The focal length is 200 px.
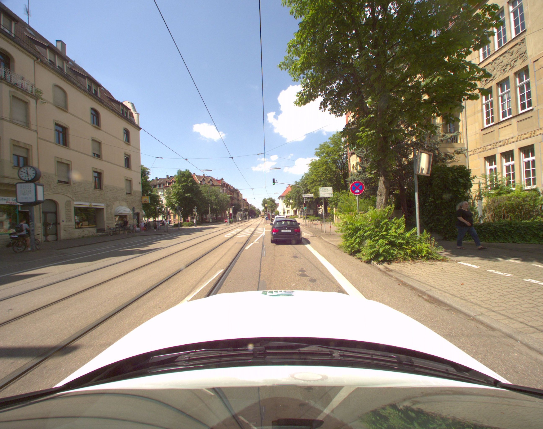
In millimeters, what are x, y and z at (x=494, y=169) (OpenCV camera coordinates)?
(13216, -2623, 12271)

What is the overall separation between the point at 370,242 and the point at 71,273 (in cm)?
961

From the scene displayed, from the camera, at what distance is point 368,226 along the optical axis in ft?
24.7

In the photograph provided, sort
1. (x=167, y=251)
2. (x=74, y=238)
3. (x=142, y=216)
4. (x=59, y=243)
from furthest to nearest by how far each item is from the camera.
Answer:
1. (x=142, y=216)
2. (x=74, y=238)
3. (x=59, y=243)
4. (x=167, y=251)

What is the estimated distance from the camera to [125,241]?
60.4 feet

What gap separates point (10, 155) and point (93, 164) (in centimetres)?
848

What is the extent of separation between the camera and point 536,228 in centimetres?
759

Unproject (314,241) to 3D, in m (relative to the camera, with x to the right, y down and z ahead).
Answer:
(2.32, 1.64, 12.05)

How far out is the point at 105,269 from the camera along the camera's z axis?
269 inches

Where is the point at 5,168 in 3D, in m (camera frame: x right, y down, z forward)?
(-17.93, -2.92, 13.52)

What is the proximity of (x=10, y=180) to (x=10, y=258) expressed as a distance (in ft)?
22.2

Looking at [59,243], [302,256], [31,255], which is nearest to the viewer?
[302,256]

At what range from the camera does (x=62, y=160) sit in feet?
60.8

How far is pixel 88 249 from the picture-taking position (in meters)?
14.0

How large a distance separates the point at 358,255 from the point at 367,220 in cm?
142

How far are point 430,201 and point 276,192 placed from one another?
5428 cm

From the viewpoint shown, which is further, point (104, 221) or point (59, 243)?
point (104, 221)

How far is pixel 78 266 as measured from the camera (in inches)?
301

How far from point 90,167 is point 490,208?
33.3 metres

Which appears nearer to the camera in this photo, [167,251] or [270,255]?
[270,255]

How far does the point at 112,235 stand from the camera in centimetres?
2264

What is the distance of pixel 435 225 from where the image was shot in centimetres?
891

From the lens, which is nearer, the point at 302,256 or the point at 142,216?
the point at 302,256
